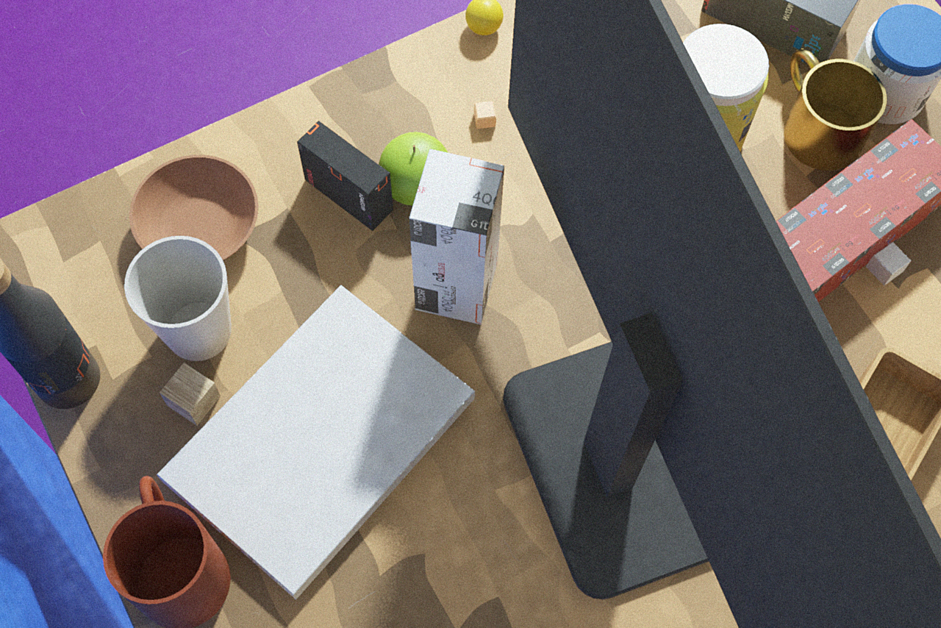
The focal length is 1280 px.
measured depth of the box located at [317, 440]: 114.2 cm
measured depth of the ball located at [484, 16]: 131.2 cm
measured depth of the monitor located at [696, 354]: 85.0 cm
